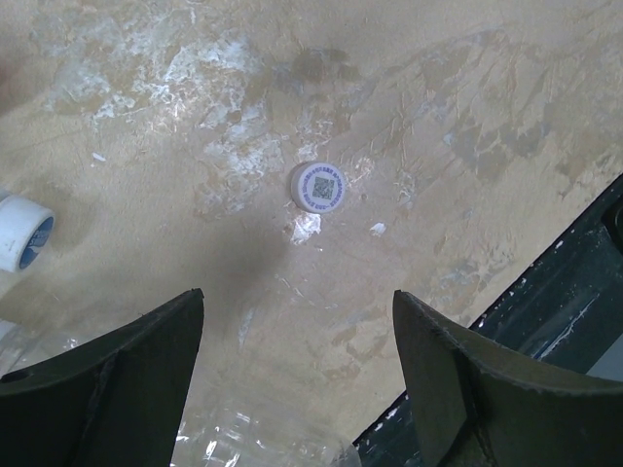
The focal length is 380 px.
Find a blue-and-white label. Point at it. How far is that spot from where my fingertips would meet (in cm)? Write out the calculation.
Where the fingertips would meet: pixel (296, 299), depth ≈ 14.8 cm
Blue-and-white label: pixel (40, 237), depth ≈ 16.0 cm
Ahead = object depth - fingertip depth = 16.0 - 14.8 = 1.2 cm
Right of the fingertips ≈ -11.0 cm
Down from the fingertips ≈ -2.4 cm
Distance = √(ahead² + right² + down²) = √(1.2² + (-11.0)² + (-2.4)²) = 11.3 cm
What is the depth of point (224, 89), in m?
0.20
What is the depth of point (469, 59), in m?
0.25
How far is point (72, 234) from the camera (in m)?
0.19
